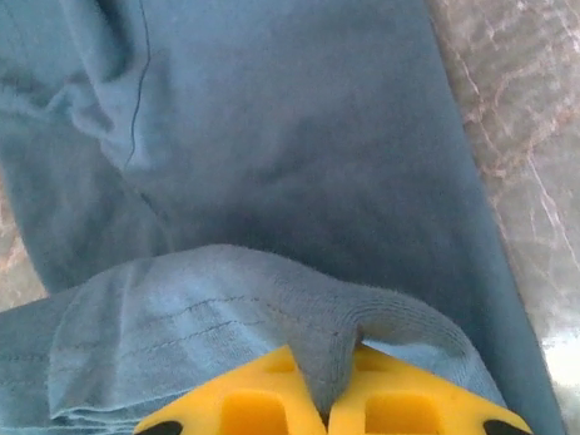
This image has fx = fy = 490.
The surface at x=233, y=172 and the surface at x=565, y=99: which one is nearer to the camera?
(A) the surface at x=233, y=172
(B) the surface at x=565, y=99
B
